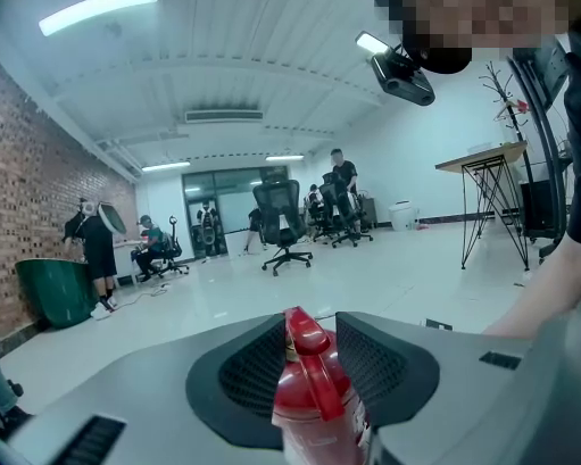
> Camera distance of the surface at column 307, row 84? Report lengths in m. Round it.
2.47 metres
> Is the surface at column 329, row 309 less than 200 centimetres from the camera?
yep
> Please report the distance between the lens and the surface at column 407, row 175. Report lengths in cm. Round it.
286 centimetres
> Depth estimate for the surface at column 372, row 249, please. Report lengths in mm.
2035 millimetres
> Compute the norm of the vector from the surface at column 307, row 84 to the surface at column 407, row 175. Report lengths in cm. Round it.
262 centimetres
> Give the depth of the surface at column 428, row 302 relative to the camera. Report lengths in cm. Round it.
70 centimetres
